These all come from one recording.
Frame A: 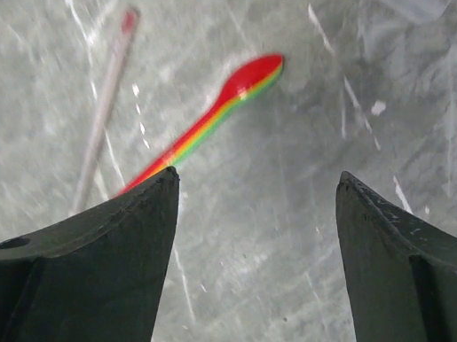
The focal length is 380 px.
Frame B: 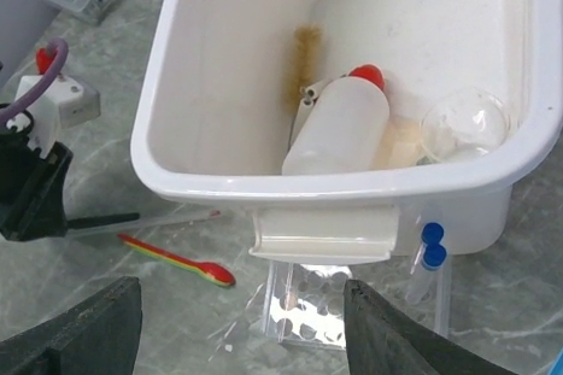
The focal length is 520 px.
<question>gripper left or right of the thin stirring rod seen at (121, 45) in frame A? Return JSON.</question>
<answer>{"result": "right"}</answer>
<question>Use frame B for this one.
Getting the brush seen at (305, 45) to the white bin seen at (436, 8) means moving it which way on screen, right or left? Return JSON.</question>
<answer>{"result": "right"}</answer>
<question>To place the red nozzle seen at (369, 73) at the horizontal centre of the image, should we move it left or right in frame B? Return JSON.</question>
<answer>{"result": "left"}</answer>
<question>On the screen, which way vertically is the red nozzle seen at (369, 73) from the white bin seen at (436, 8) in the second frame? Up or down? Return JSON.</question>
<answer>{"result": "down"}</answer>
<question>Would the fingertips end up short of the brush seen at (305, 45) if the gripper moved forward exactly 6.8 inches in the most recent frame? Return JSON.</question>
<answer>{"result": true}</answer>
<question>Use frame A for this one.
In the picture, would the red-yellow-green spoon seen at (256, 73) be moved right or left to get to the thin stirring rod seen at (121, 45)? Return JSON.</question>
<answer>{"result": "left"}</answer>
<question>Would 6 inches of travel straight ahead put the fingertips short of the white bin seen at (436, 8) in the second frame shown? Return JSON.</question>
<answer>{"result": true}</answer>
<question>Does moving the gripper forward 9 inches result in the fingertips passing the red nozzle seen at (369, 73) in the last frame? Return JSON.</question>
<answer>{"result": false}</answer>
